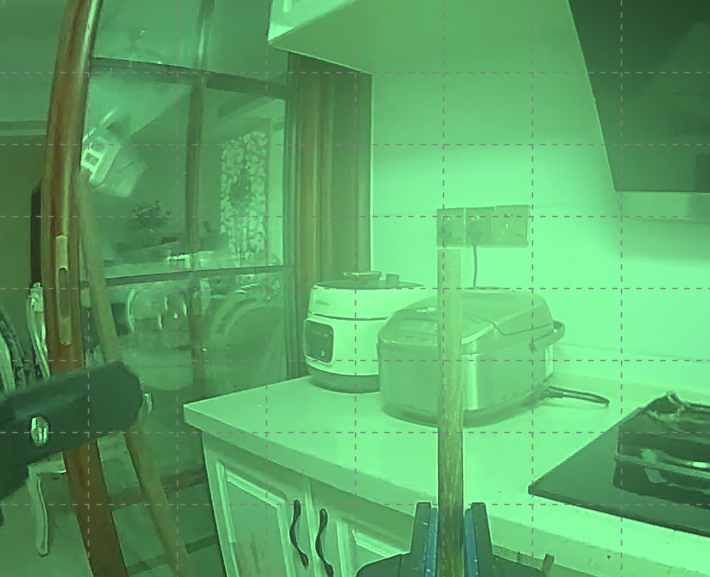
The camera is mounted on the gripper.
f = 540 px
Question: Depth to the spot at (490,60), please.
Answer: 1198 millimetres

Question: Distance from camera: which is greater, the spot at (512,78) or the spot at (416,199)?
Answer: the spot at (416,199)

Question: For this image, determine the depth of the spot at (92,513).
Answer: 1029 millimetres

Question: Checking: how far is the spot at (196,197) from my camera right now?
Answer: 1295 millimetres

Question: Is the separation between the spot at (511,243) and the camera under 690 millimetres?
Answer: no

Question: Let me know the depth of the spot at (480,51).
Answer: 1217 millimetres

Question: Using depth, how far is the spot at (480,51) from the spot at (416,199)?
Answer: 419 millimetres

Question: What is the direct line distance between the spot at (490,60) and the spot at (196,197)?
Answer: 780 millimetres

